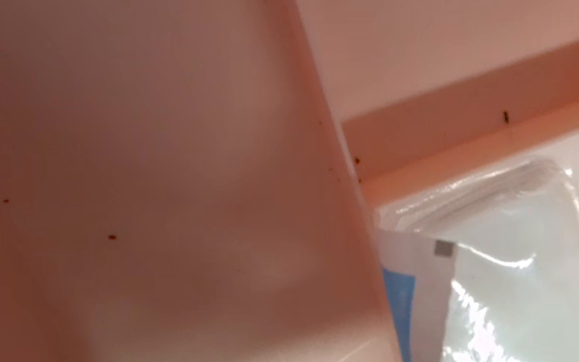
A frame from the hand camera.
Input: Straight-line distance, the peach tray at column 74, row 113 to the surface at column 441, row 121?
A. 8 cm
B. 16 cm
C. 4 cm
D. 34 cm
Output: A.
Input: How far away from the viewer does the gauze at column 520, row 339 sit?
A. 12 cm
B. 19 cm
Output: A.
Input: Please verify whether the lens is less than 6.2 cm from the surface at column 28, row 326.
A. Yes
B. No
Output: B.
